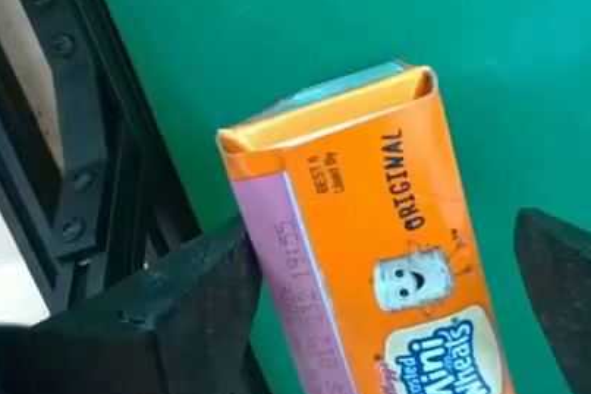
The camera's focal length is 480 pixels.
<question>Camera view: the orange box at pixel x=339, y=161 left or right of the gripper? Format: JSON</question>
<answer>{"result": "left"}</answer>
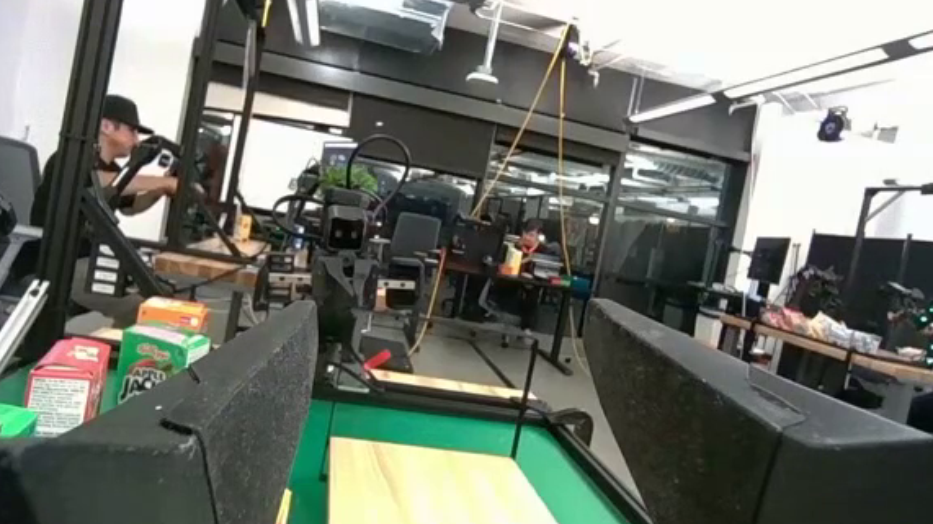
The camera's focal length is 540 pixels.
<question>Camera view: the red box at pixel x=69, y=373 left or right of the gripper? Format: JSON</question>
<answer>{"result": "left"}</answer>
